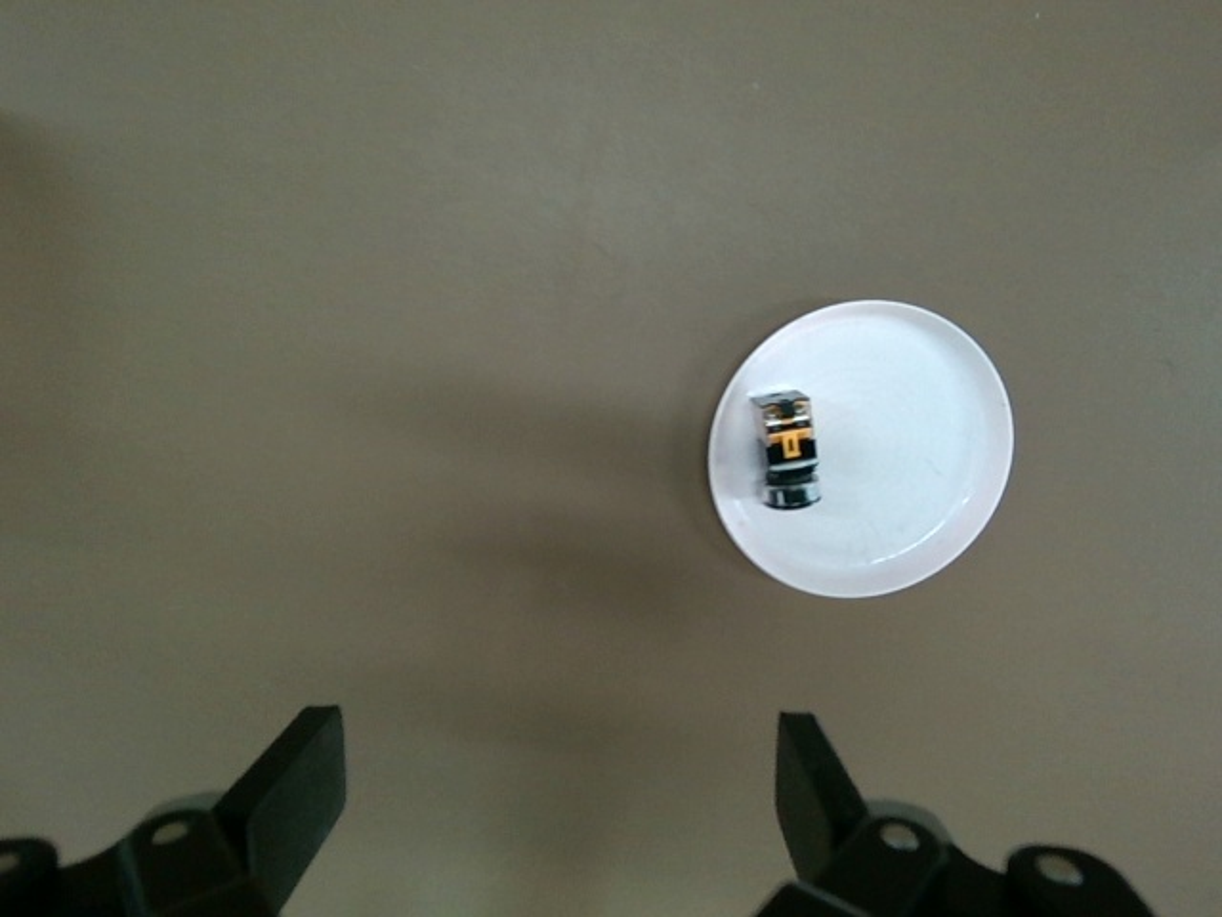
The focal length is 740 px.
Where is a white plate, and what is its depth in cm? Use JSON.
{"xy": [909, 405], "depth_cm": 45.6}
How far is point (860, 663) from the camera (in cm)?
50.3
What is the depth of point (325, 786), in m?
0.14
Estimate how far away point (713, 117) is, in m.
0.42
